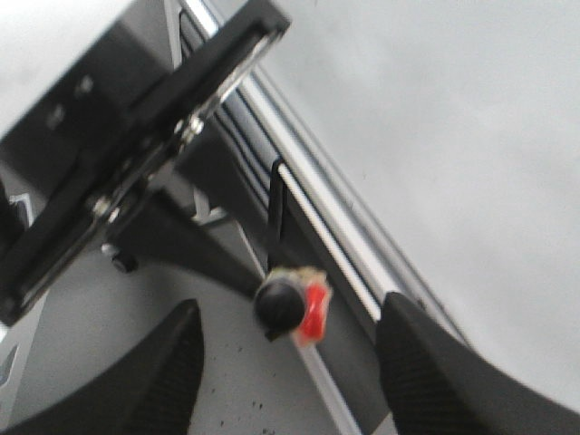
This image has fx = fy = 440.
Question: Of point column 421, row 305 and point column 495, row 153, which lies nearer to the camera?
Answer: point column 495, row 153

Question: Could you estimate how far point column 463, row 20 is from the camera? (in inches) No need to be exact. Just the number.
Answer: 9

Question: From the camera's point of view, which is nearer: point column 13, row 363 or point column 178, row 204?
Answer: point column 178, row 204

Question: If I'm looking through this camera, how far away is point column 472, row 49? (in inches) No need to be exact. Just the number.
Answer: 9

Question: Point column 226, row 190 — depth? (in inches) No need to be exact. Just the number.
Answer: 7

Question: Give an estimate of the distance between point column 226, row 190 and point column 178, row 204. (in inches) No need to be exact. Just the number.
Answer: 1

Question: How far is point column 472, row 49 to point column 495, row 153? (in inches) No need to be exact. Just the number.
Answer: 2

